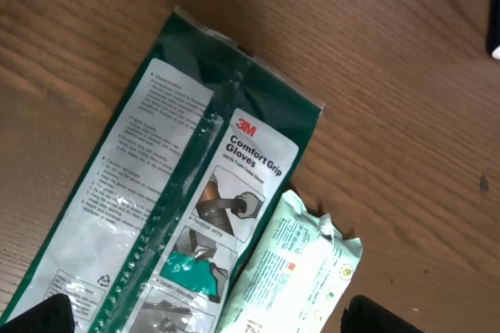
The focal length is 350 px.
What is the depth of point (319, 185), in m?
0.29
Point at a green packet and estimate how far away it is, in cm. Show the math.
Location: (164, 216)
Edges: (82, 174), (242, 262)
Apparent size = √((242 − 82)² + (262 − 174)²) = 183 px
Physical size ≈ 13.0 cm
Distance from the camera = focal length × physical size / apparent size = 350 × 13.0 / 183 = 24.9 cm
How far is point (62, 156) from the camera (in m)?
0.24
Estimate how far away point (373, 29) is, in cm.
30.0
